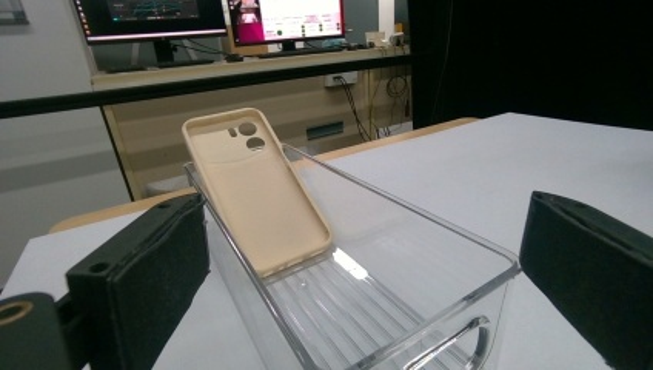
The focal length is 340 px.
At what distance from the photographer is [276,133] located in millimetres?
1600

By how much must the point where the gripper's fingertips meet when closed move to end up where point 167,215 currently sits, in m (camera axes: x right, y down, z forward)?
(-0.048, 0.000, -0.034)

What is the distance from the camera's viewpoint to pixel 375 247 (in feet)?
0.79

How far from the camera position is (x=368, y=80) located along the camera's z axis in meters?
1.76

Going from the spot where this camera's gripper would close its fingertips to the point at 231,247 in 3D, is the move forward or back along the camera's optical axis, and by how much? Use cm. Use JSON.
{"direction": "forward", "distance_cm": 5.0}

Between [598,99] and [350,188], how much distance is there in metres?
1.37

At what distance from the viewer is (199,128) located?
0.32 m

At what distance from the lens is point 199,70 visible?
133.7cm

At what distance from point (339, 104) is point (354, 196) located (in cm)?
153.0

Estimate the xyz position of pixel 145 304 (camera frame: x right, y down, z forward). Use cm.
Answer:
(-3.6, 2.3, 6.5)

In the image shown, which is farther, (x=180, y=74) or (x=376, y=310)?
(x=180, y=74)

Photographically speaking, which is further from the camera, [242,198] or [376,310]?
[242,198]

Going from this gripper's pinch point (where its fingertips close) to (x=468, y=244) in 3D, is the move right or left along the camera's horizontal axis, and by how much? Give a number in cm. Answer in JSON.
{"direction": "right", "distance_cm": 5.8}

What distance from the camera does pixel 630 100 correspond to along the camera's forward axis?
3.604ft

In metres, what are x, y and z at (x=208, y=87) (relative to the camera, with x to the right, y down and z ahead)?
(-0.383, -0.313, 1.073)

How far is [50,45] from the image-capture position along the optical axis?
106.5 cm

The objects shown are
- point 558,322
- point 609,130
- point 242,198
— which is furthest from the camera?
point 609,130

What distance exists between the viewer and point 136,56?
6.063 feet

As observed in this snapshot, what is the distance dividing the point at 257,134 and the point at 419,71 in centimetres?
141.5

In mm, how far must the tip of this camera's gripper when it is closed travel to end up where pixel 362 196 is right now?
118

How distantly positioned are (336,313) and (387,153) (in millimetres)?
339

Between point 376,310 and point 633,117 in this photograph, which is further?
point 633,117

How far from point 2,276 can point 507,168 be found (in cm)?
162.8

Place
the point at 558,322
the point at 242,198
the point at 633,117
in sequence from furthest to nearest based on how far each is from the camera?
the point at 633,117, the point at 242,198, the point at 558,322

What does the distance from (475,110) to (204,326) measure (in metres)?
1.72

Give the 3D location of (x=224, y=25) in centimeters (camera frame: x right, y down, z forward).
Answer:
(-52.3, -80.2, 167.9)

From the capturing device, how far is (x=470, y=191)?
0.37 metres
